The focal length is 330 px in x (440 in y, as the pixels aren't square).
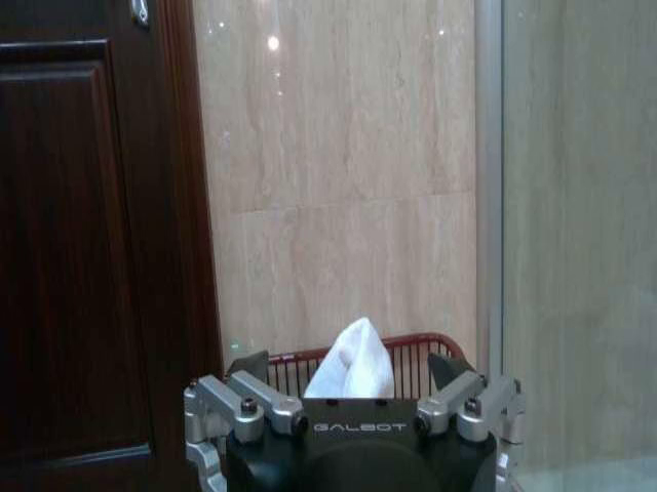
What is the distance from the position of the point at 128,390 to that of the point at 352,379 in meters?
0.50

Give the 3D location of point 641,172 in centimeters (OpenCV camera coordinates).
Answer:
(57.1, -10.5, 61.7)

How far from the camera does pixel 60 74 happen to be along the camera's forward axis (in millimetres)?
628

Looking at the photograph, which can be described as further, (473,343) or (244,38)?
(473,343)

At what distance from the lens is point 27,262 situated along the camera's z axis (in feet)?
2.15

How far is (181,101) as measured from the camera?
1.764 ft

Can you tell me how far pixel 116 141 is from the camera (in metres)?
0.65

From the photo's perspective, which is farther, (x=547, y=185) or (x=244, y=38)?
(x=547, y=185)

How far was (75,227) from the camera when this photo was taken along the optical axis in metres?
0.66

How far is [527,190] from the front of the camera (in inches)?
24.24

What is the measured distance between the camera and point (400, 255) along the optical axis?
0.61 m

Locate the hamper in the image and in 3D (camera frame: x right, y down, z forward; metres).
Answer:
(411, 361), at (0.144, 0.155, 0.612)

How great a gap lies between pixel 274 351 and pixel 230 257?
14.8 cm

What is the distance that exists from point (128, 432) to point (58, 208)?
37.3 cm

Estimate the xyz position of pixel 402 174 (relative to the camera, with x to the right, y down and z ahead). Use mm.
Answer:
(125, -100, 598)

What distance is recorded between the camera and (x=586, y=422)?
2.188 ft

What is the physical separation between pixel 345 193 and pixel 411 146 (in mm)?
133
